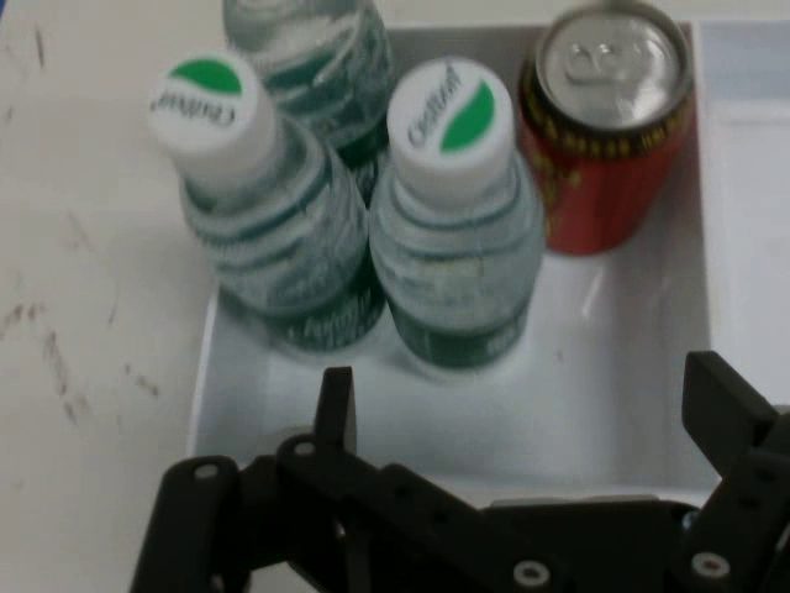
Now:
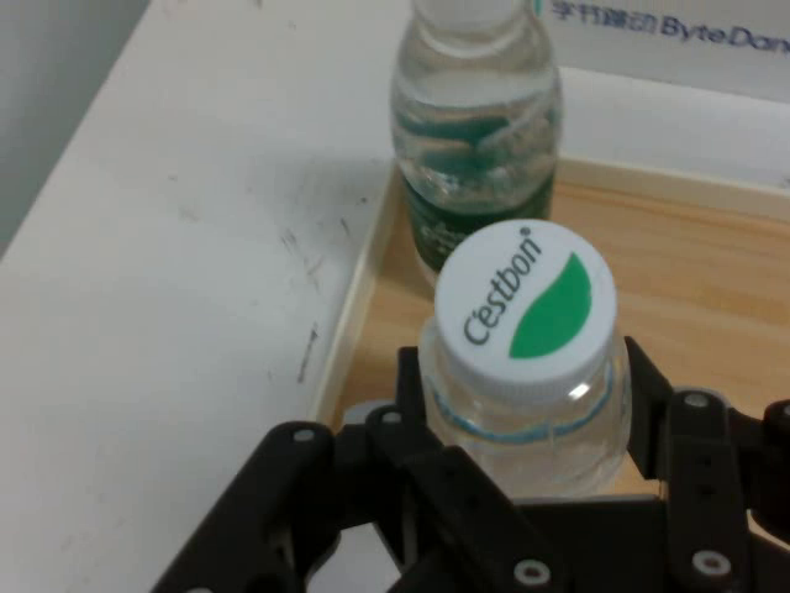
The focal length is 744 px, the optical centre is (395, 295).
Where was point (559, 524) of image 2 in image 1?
on the gripper
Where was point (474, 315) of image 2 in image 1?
moved
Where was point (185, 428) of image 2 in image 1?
out of view
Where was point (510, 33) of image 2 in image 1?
out of view
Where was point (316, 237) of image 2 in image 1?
out of view
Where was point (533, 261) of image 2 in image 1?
moved
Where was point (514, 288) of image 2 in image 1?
moved
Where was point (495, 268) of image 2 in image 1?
moved
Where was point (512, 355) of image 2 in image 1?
moved
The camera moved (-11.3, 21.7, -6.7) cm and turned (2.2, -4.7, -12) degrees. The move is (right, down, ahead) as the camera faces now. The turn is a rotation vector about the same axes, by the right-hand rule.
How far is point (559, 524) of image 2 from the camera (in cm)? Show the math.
Match in image 1: it moves with the camera, so can't triangulate
Depth by eye ≈ 11.4 cm
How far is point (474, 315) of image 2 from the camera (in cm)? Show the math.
Match in image 1: it moved, so can't triangulate
Depth by eye ≈ 14.9 cm
